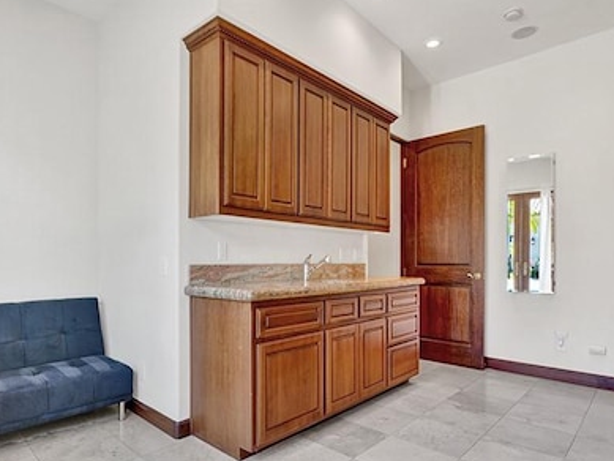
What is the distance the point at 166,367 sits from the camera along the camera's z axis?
2.69m

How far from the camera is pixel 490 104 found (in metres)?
4.80

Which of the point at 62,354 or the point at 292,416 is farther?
the point at 62,354

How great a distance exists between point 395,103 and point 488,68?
4.43 ft

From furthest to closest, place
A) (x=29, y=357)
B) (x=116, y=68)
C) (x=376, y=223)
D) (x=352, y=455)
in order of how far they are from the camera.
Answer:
(x=376, y=223), (x=116, y=68), (x=29, y=357), (x=352, y=455)

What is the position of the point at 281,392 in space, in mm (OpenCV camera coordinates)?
(-165, 993, 2419)

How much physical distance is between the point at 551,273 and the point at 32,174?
4.75 m

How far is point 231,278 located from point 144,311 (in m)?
0.69

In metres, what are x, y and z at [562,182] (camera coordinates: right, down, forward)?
(2.44, -0.43, 4.30)

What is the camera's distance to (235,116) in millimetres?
2679

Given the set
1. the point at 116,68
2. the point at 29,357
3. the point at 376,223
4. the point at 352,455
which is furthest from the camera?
the point at 376,223

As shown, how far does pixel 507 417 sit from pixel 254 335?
2124 millimetres

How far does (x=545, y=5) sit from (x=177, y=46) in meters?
3.06

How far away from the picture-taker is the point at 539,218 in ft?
14.3

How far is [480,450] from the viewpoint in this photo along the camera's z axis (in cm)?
253

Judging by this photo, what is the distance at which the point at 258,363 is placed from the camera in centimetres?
228

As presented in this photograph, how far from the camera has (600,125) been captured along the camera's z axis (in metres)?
4.13

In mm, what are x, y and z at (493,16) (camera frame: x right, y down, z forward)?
(1581, -1825, 3933)

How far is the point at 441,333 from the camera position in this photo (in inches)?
190

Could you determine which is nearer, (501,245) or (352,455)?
(352,455)

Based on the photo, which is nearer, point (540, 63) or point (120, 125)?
point (120, 125)

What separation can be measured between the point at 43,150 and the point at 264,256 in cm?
198

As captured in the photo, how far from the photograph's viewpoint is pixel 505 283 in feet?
14.8
